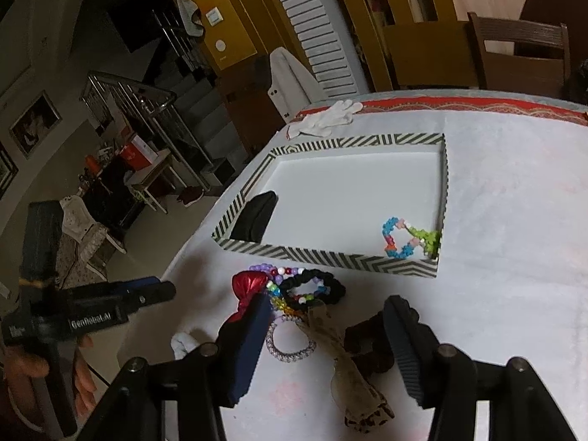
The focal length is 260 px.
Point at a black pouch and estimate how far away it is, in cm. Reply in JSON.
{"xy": [254, 217], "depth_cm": 37.7}
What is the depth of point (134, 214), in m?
2.75
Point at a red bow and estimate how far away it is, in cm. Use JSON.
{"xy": [248, 285], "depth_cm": 30.6}
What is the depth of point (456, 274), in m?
0.25
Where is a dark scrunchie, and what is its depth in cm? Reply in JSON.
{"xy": [366, 342], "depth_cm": 23.2}
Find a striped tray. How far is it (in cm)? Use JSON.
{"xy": [328, 257], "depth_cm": 28.8}
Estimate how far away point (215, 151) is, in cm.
232.1
